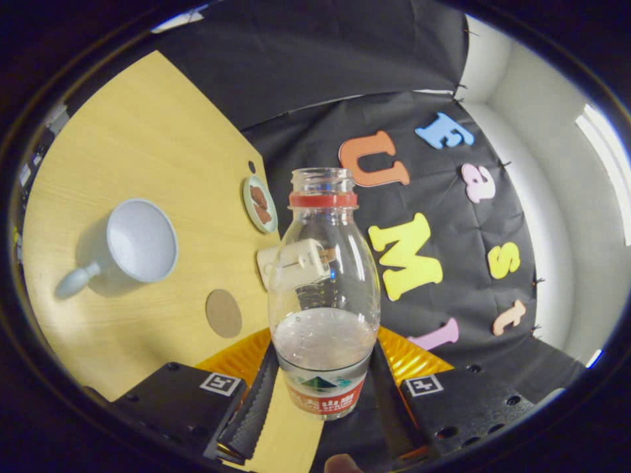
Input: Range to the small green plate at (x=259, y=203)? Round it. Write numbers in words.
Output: sixty-three centimetres
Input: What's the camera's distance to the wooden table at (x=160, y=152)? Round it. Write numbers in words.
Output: thirty centimetres
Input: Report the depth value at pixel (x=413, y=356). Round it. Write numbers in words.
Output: nine centimetres
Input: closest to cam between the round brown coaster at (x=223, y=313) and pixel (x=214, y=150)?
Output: the round brown coaster at (x=223, y=313)
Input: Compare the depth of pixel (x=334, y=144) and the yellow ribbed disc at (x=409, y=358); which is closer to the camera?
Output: the yellow ribbed disc at (x=409, y=358)
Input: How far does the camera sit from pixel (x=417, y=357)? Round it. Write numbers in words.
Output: nine centimetres
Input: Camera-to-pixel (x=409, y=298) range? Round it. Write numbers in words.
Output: eighty-one centimetres
